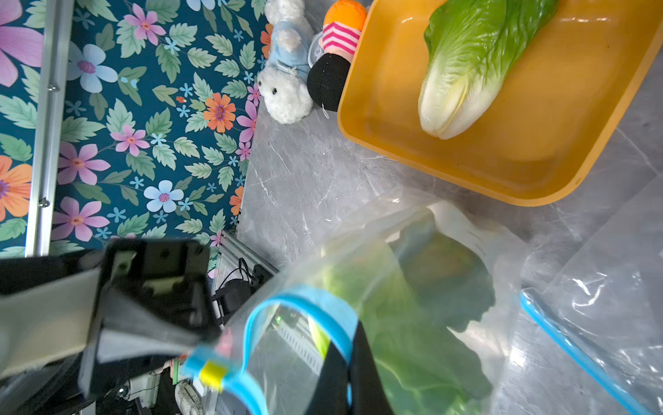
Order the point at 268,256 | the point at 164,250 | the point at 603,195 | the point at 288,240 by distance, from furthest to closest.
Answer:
the point at 268,256 → the point at 288,240 → the point at 603,195 → the point at 164,250

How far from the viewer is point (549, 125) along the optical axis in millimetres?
302

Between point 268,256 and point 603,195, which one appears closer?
point 603,195

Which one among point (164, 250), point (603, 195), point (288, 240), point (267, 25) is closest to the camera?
point (164, 250)

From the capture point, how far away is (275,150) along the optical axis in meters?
0.645

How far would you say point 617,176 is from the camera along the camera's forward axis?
26.7 centimetres

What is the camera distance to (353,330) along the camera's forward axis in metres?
0.087

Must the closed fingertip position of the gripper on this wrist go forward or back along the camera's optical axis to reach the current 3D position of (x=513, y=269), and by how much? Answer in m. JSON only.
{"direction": "forward", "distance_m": 0.223}

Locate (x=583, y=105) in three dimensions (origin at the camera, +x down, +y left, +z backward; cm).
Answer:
(-11.0, -29.5, -28.2)

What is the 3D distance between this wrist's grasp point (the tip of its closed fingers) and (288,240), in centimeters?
52.0

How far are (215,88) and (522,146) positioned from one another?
2.409ft

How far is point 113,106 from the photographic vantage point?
51.7 cm

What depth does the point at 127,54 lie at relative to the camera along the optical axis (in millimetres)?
512

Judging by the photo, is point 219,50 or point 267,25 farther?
point 267,25

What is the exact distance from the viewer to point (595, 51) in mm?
277

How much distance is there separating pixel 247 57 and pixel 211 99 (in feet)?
0.535

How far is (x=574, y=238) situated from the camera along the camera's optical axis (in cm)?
28.7

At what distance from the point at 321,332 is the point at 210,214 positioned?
78.5 centimetres

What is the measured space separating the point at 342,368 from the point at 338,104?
16.52 inches

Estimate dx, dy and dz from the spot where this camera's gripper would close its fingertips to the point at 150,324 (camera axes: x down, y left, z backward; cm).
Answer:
(2.5, 12.8, -5.8)

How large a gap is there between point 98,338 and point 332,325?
0.181 m

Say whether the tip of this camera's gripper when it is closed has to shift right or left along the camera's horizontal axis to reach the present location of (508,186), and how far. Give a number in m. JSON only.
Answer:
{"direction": "right", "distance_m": 0.232}

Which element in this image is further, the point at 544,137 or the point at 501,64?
the point at 544,137

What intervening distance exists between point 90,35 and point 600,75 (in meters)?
0.852

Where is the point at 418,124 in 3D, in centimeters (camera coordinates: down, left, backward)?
(-12.7, -13.3, -40.8)

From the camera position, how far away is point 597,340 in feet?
0.891

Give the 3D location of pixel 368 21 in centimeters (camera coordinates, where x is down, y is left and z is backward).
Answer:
(-28.2, -4.4, -38.9)
